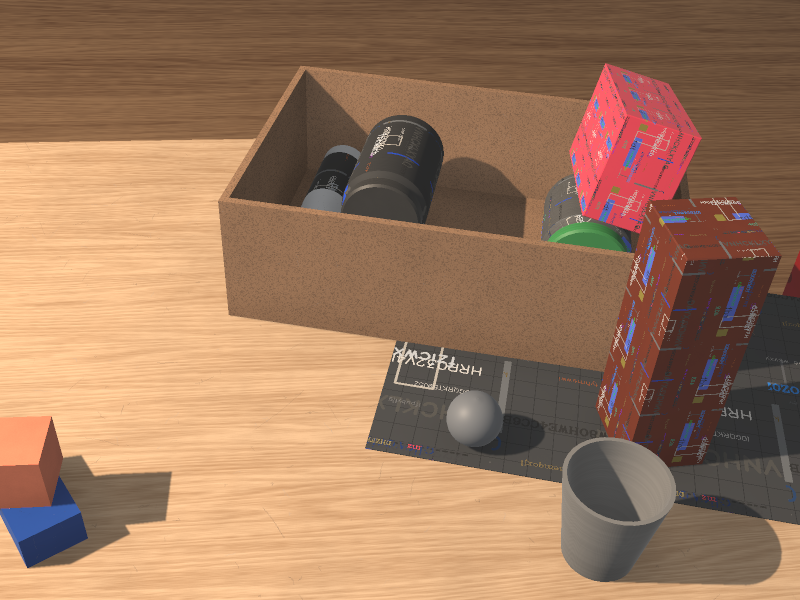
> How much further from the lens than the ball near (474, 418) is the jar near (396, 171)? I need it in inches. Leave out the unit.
5.2
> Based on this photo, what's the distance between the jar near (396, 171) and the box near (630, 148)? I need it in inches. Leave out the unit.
8.0
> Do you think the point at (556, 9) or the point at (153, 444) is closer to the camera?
point at (153, 444)
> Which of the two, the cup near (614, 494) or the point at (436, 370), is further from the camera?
point at (436, 370)
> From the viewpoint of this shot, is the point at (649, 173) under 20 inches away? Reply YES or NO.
NO
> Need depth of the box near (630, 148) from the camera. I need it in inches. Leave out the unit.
28.6
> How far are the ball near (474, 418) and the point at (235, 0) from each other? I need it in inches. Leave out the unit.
116.8
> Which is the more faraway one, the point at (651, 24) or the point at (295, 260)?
point at (651, 24)
